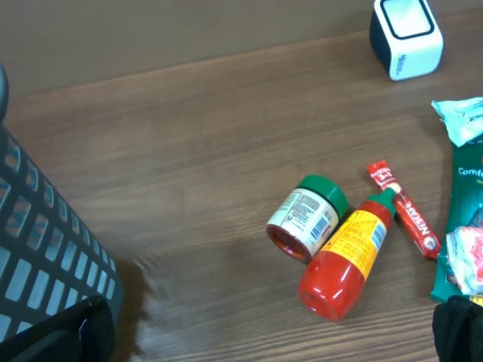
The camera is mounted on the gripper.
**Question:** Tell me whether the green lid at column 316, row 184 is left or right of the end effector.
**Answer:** right

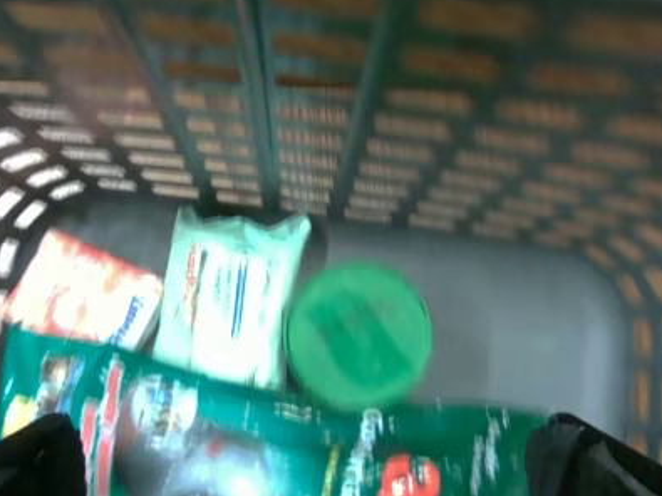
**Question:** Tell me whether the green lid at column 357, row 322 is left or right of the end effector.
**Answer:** right

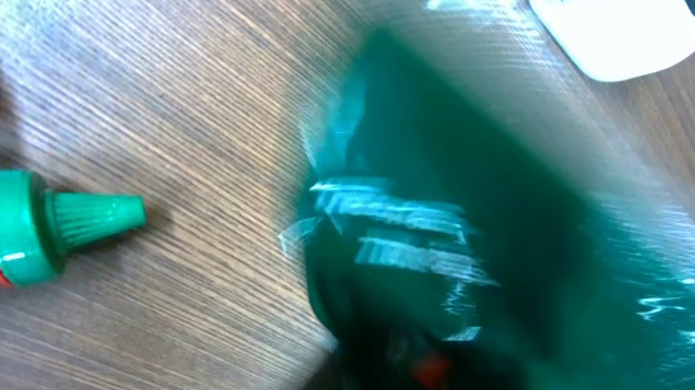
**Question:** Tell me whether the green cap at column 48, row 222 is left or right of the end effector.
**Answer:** left

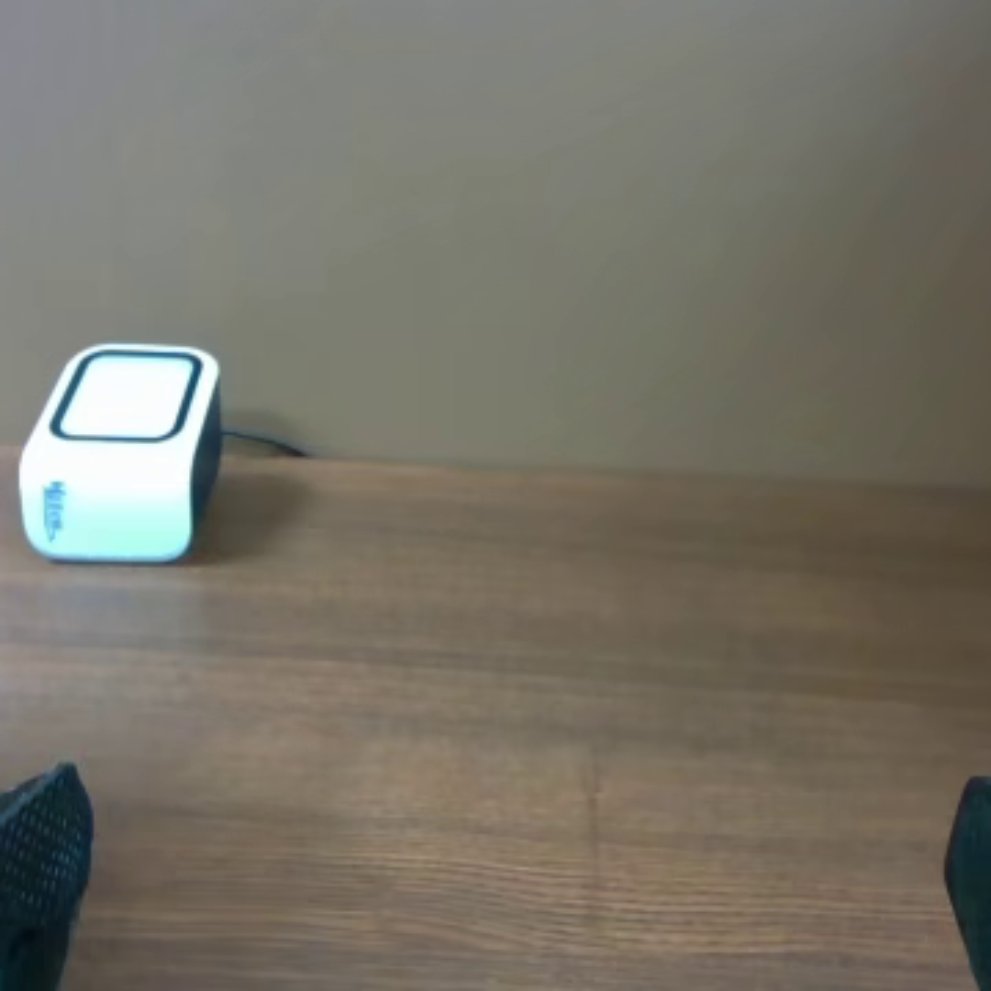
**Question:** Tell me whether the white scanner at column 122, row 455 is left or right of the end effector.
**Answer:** left

